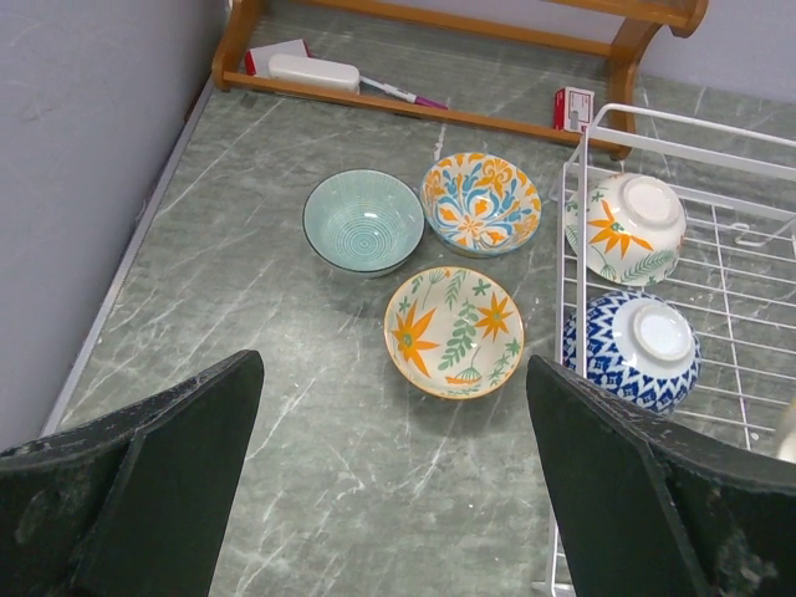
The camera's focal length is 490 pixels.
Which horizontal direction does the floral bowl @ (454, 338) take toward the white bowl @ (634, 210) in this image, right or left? Right
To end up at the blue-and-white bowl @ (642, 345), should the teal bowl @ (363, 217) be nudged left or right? Right
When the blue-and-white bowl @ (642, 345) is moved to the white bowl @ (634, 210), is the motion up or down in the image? Up
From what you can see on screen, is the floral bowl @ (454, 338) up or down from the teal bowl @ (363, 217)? Down
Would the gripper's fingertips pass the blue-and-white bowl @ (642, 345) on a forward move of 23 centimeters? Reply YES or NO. YES
